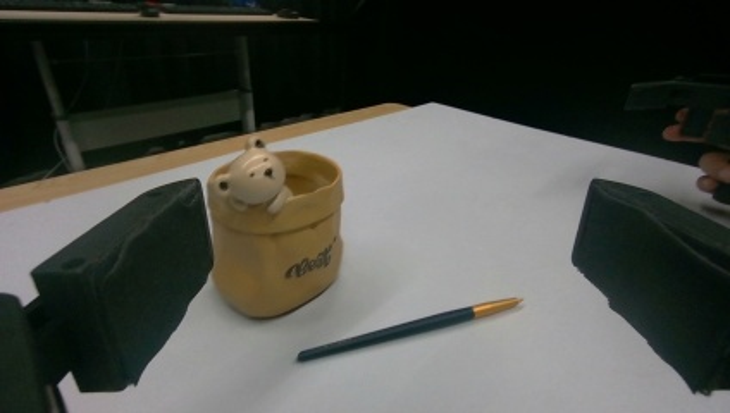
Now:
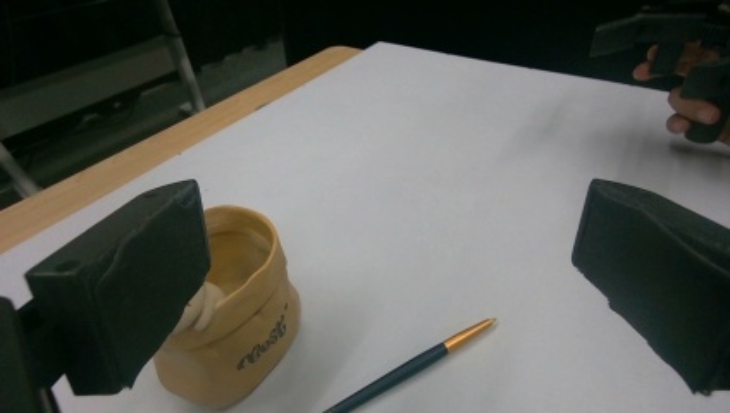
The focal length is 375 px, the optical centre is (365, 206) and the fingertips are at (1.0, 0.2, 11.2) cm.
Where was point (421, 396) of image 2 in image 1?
[445, 344]
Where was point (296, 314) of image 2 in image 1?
[340, 257]
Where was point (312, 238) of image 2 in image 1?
[357, 220]
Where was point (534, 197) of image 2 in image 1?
[564, 224]
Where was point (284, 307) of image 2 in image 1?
[334, 238]
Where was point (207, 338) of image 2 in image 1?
[273, 226]
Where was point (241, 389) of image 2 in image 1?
[281, 305]
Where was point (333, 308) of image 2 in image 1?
[370, 270]
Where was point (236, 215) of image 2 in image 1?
[306, 159]
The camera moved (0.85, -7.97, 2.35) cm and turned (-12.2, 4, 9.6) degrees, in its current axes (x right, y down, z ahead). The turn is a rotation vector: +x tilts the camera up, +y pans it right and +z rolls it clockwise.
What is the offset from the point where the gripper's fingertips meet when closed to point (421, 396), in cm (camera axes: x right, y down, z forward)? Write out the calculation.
Match in image 1: (445, 344)
Lens distortion: small
Corrected for the turn = (445, 344) rotated by (12.2, -4, -9.6) degrees = (429, 246)
Parallax in y = 246 - 396 = -150 px
Pixels from centre = 246 - 206 = 40 px
Depth = (focal length × move down - pixels from centre × move ahead) / parallax = (375 × (-7.97) - 40 × 2.35) / (-150) = (-2988.75 - 94) / (-150) = -3082.75 / (-150) = 20.6 cm
Right of the camera = (x - centre x) × depth / focal length = (421 - 365) × 20.6 / 375 = 3.1 cm
Down from the camera = (y - centre y) × depth / focal length = (396 - 206) × 20.6 / 375 = 10.4 cm
From the fingertips = (right, down, depth) - fingertips = (3.1, 10.4, 20.6) - (1.0, 0.2, 11.2) = (2.1, 10.2, 9.4) cm
Between the fingers? no
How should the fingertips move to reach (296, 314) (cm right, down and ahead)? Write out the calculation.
Match in image 1: (340, 257)
Lens distortion: small
Corrected for the turn = (340, 257) rotated by (12.2, -4, -9.6) degrees = (316, 183)
Parallax in y = 183 - 314 = -131 px
Pixels from centre = 183 - 206 = -23 px
Depth = (focal length × move down - pixels from centre × move ahead) / parallax = (375 × (-7.97) - (-23) × 2.35) / (-131) = (-2988.75 - (-54.05)) / (-131) = -2934.7 / (-131) = 22.4 cm
Right of the camera = (x - centre x) × depth / focal length = (296 - 365) × 22.4 / 375 = -4.1 cm
Down from the camera = (y - centre y) × depth / focal length = (314 - 206) × 22.4 / 375 = 6.5 cm
From the fingertips = (right, down, depth) - fingertips = (-4.1, 6.5, 22.4) - (1.0, 0.2, 11.2) = (-5.1, 6.3, 11.2) cm
Between the fingers? no
